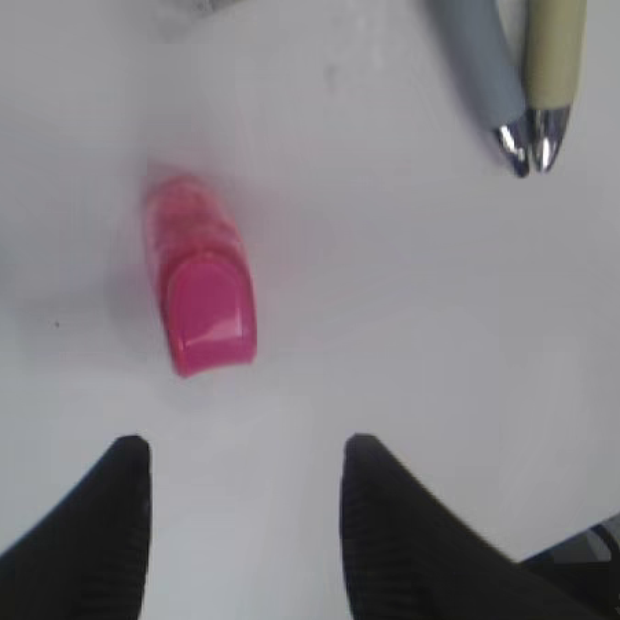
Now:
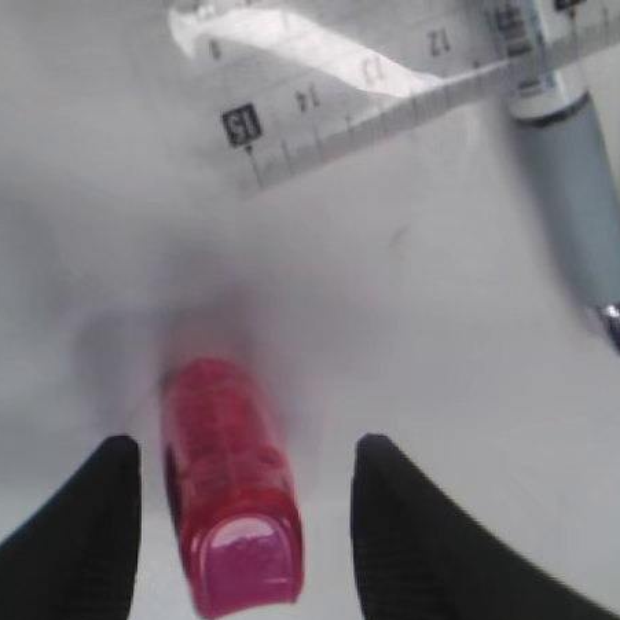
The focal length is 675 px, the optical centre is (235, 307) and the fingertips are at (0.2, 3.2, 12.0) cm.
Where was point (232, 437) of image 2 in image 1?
[196, 217]
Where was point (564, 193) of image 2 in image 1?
[461, 29]
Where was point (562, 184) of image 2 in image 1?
[459, 22]
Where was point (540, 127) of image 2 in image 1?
out of view
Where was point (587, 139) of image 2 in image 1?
out of view
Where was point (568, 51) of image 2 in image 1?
out of view
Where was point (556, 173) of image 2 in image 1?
[454, 12]
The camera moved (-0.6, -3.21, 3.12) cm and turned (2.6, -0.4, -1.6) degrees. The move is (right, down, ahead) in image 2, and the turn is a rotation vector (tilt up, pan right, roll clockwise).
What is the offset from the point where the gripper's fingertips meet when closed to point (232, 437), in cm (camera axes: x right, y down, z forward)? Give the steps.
Match in image 1: (196, 217)
Lens distortion: small
Corrected for the turn = (196, 217) rotated by (-2.6, 0.4, 1.6) degrees = (203, 247)
Shift in y = 247 - 437 = -190 px
Pixels from centre = 247 - 307 = -60 px
Depth = (focal length × move down - pixels from centre × move ahead) / shift = (675 × (-3.21) - (-60) × 3.12) / (-190) = (-2166.75 - (-187.2)) / (-190) = -1979.55 / (-190) = 10.4 cm
Right of the camera = (x - centre x) × depth / focal length = (232 - 235) × 10.4 / 675 = 0.0 cm
Down from the camera = (y - centre y) × depth / focal length = (437 - 307) × 10.4 / 675 = 2.0 cm
From the fingertips = (right, down, depth) - fingertips = (0.0, 2.0, 10.4) - (0.2, 3.2, 12.0) = (-0.2, -1.2, -1.6) cm
Between the fingers? maybe
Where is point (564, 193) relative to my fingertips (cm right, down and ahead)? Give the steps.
Match in image 1: (461, 29)
Lens distortion: small
Corrected for the turn = (461, 29) rotated by (-2.6, 0.4, 1.6) degrees = (469, 70)
Shift in y = 70 - 193 = -123 px
Pixels from centre = 70 - 307 = -237 px
Depth = (focal length × move down - pixels from centre × move ahead) / shift = (675 × (-3.21) - (-237) × 3.12) / (-123) = (-2166.75 - (-739.44)) / (-123) = -1427.31 / (-123) = 11.6 cm
Right of the camera = (x - centre x) × depth / focal length = (564 - 235) × 11.6 / 675 = 5.7 cm
Down from the camera = (y - centre y) × depth / focal length = (193 - 307) × 11.6 / 675 = -2.0 cm
From the fingertips = (right, down, depth) - fingertips = (5.7, -2.0, 11.6) - (0.2, 3.2, 12.0) = (5.5, -5.2, -0.4) cm
Between the fingers? no
